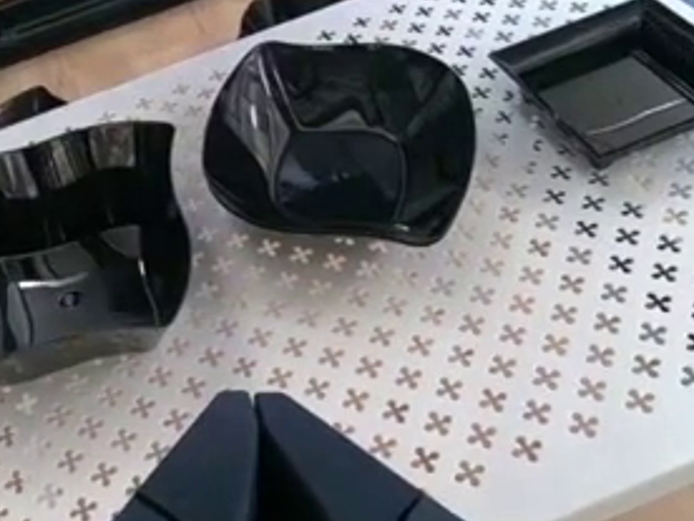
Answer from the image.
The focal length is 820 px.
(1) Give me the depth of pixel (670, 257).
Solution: approx. 25.6 centimeters
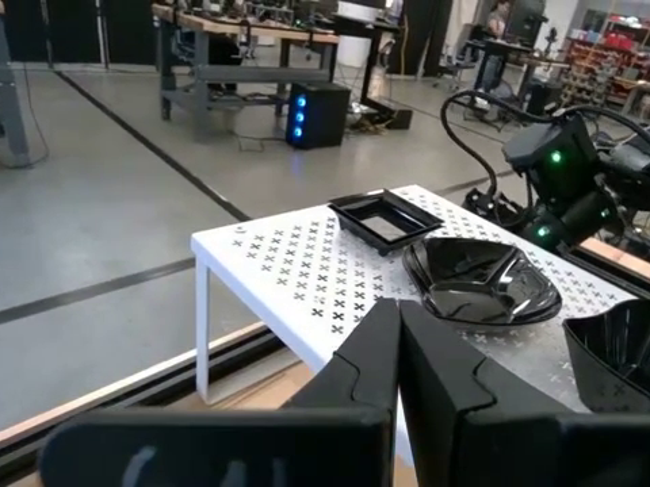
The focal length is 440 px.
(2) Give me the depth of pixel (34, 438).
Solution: approx. 32.4 centimeters
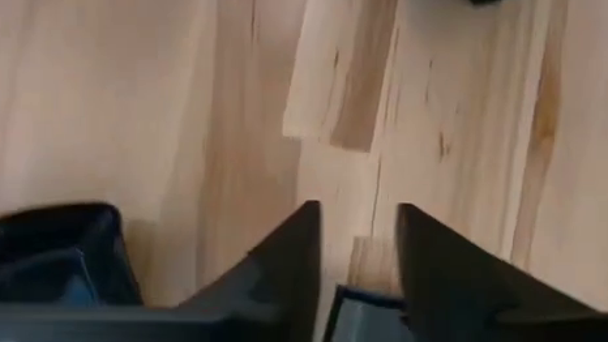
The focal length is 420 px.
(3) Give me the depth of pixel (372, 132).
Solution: approx. 20.5 centimeters
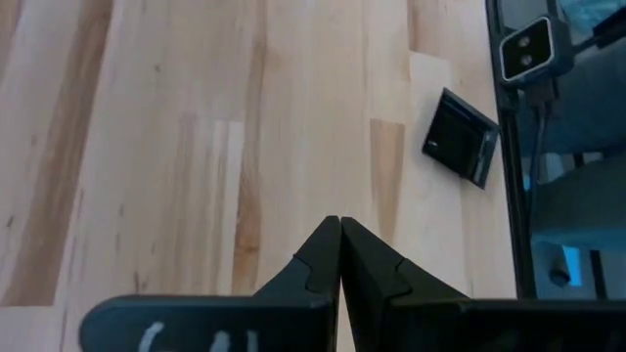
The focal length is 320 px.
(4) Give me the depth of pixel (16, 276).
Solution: approx. 15.9 centimeters
